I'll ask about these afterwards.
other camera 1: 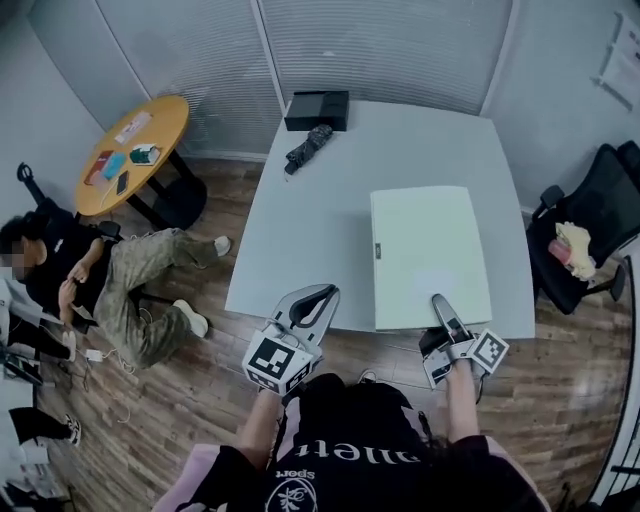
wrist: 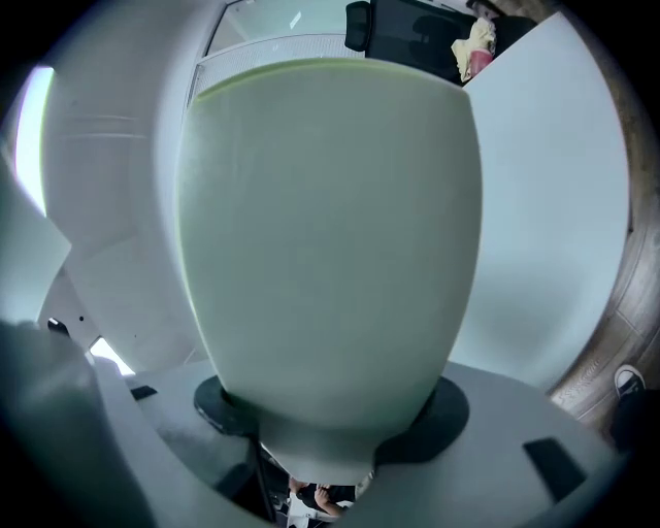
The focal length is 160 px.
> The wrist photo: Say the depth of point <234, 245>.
4.2 cm
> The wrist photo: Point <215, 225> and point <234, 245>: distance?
0.9 cm
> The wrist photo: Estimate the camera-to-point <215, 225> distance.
4.0 cm
